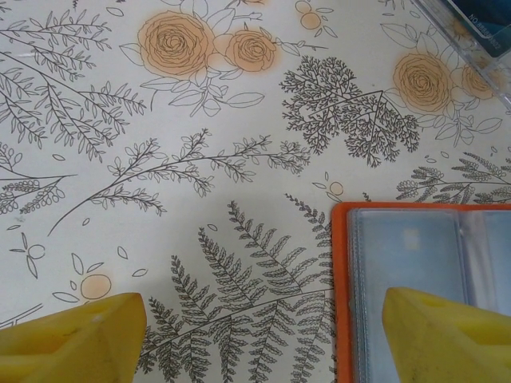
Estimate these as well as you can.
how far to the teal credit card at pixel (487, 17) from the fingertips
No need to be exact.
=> 22 centimetres
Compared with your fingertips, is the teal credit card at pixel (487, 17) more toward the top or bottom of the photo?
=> top
